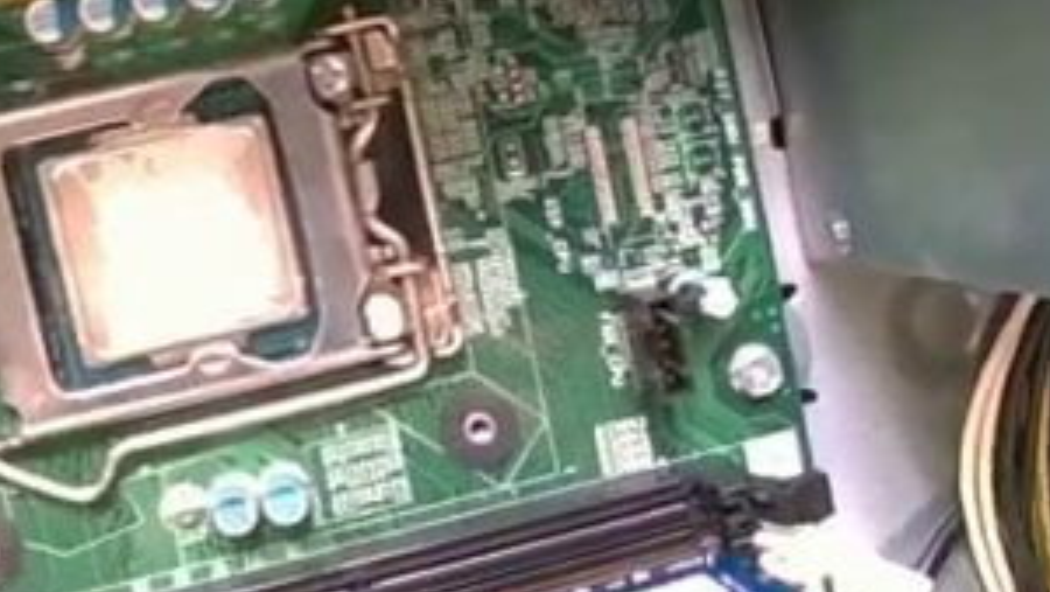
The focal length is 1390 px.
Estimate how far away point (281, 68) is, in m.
0.195
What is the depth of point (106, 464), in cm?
19.7
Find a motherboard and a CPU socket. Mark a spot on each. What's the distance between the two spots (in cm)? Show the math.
Motherboard: pixel (1, 106), depth ≈ 19.5 cm
CPU socket: pixel (204, 246), depth ≈ 19.5 cm
Offset in the image plane ≈ 3.5 cm
Depth offset = 19.5 - 19.5 = 0.0 cm
Straight-line distance = √(offset in the image plane² + depth offset²) = √(3.5² + 0.0²) = 3.5 cm
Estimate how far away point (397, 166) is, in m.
0.201
